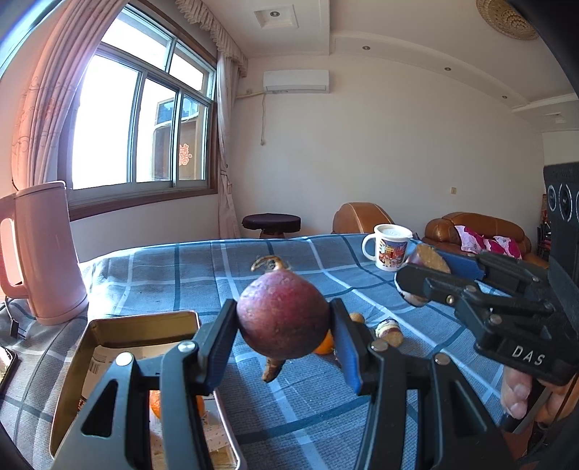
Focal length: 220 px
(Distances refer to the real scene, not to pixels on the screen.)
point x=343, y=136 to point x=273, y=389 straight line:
2.64m.
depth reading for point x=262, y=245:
0.50m.
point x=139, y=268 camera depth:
0.38m.
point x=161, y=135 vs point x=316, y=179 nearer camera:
Point x=161, y=135.
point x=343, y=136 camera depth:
2.28m.
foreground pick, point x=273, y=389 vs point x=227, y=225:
Point x=273, y=389.
